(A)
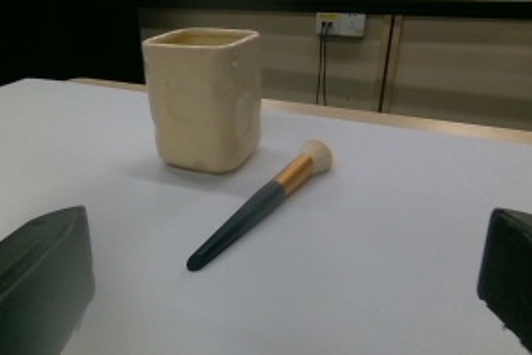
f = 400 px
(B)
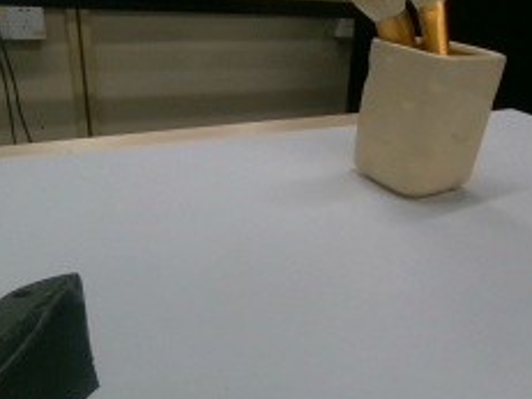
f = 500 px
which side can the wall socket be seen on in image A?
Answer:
right
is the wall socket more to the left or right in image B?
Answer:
left
